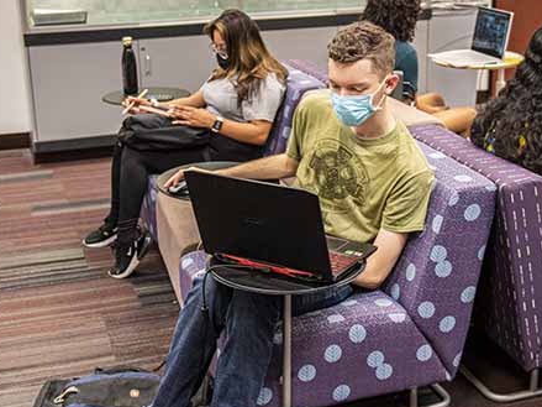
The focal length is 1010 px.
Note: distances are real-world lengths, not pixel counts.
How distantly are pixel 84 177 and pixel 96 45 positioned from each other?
2.43 ft

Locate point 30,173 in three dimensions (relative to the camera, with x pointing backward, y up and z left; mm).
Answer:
(-5686, 162, 1323)

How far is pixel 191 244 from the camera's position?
136 inches

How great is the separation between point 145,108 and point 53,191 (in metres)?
1.41

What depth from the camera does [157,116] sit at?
4.18 meters

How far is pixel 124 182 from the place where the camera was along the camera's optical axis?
4219 mm

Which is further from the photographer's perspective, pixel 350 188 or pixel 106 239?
pixel 106 239

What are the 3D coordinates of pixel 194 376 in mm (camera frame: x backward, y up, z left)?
(-2753, -471, 208)

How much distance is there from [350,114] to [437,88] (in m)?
3.84

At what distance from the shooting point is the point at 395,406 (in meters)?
3.09

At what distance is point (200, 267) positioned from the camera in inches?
123

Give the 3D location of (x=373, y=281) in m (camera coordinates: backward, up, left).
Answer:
(-2.84, -0.22, -0.29)

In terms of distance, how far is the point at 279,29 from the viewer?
602 centimetres

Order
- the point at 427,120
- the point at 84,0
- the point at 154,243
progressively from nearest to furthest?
the point at 427,120
the point at 154,243
the point at 84,0

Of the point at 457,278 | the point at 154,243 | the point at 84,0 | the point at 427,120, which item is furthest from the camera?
the point at 84,0

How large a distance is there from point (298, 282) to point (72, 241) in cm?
238

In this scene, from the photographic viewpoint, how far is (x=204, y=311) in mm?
2706

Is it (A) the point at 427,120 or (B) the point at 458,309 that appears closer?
(B) the point at 458,309

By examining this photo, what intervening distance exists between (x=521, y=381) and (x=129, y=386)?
4.13 ft

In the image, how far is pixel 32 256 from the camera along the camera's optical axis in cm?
448

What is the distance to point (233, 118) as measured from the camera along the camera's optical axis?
4135mm

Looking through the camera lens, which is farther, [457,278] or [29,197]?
[29,197]

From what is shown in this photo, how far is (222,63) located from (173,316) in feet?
3.46
